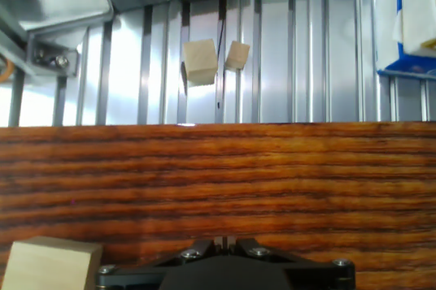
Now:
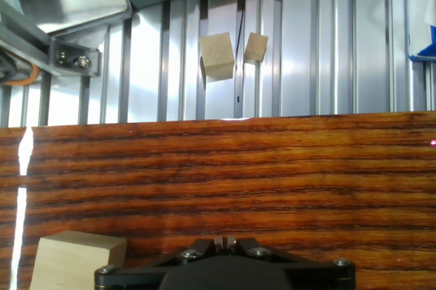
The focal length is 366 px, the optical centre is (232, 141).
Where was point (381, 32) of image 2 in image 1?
[352, 47]
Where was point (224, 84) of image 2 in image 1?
[205, 89]
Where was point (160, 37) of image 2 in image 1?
[141, 41]
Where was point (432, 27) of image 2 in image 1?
[399, 43]
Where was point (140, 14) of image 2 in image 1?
[121, 17]
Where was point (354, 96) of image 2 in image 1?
[327, 106]
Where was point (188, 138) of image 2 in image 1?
[168, 142]
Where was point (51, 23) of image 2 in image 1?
[30, 21]
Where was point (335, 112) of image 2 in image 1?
[310, 120]
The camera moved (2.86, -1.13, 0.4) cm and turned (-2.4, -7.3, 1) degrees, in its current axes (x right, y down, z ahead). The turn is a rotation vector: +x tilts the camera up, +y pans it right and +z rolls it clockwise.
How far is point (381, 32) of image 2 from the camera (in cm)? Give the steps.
Match in image 1: (352, 47)
Lens distortion: small
Without the rotation = (352, 47) rotated by (2.4, 7.3, -1) degrees = (406, 22)
Disparity in x = 406 − 381 = 25 px
Pixels from centre = 406 − 232 = 174 px
Depth = (focal length × move right − pixels from centre × move ahead) / disparity = (366 × 2.86 − 174 × 0.4) / 25 = (1046.76 − 69.6) / 25 = 977.16 / 25 = 39.1 cm
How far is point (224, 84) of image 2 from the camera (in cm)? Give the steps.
Match in image 1: (205, 89)
Lens distortion: small
Without the rotation = (205, 89) rotated by (2.4, 7.3, -1) degrees = (251, 73)
Disparity in x = 251 − 224 = 27 px
Pixels from centre = 251 − 232 = 19 px
Depth = (focal length × move right − pixels from centre × move ahead) / disparity = (366 × 2.86 − 19 × 0.4) / 27 = (1046.76 − 7.6) / 27 = 1039.16 / 27 = 38.5 cm
